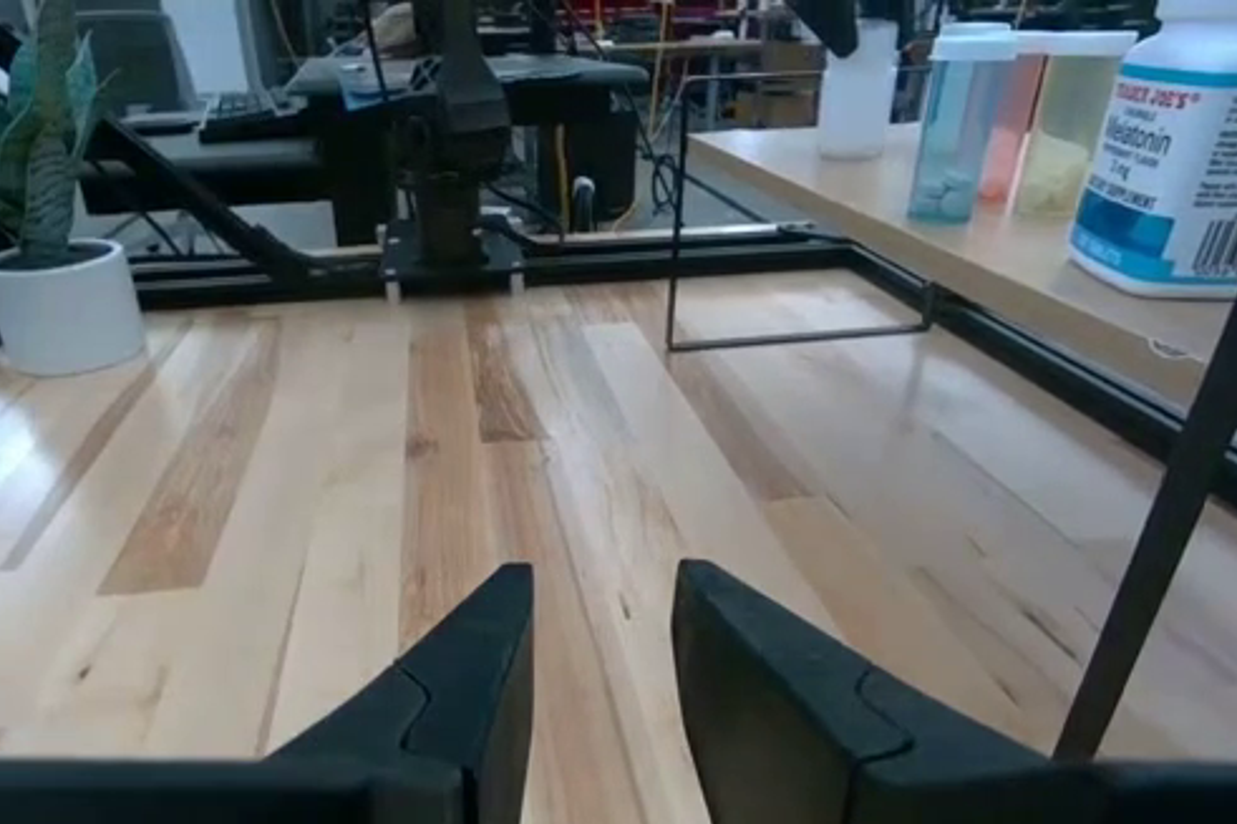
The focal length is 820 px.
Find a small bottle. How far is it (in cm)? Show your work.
Pixel: (976, 59)
Endpoints: (924, 120), (989, 130)
Span in pixels = sqrt((989 - 924)**2 + (130 - 120)**2) = 66 px
Real span ~ 2.2 cm
Distance = focal length * real span / span in pixels = 820 * 2.2 / 66 = 27.3 cm
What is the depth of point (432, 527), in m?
0.402
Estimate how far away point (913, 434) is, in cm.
47.0
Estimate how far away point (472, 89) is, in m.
0.640
